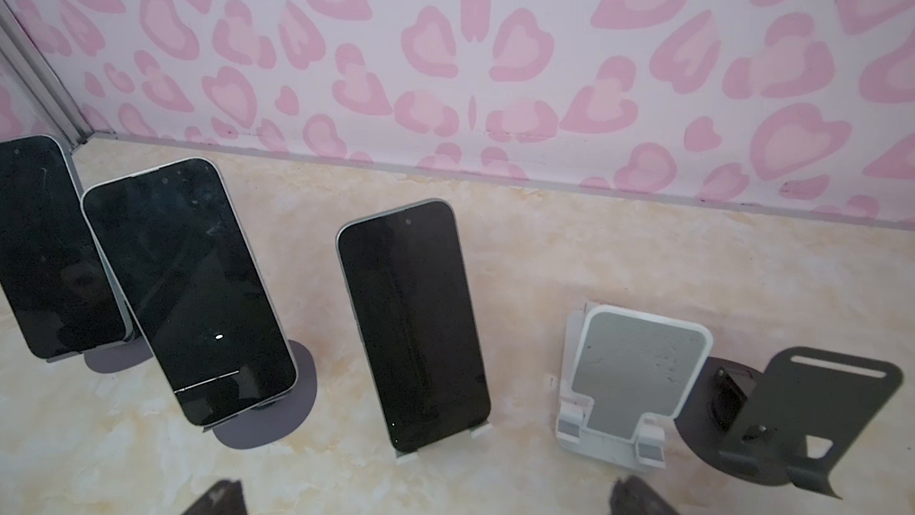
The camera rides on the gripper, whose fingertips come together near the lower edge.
Q1. How far must the end effector move forward until its tips are level with the black phone located at (17, 179)?
(A) 13 cm
(B) 7 cm
(C) 21 cm
A1. (C) 21 cm

Q2. Along the line the hand is pointing, how far ahead of the fingertips does the stand located at (751, 422) lie?
(A) 12 cm
(B) 7 cm
(C) 18 cm
(D) 5 cm
A2. (A) 12 cm

Q3. To get the tool pointing straight at the black phone located at (17, 179), which way do I go and by how much?
(A) left by 28 cm, up by 1 cm
(B) right by 28 cm, up by 1 cm
A3. (A) left by 28 cm, up by 1 cm

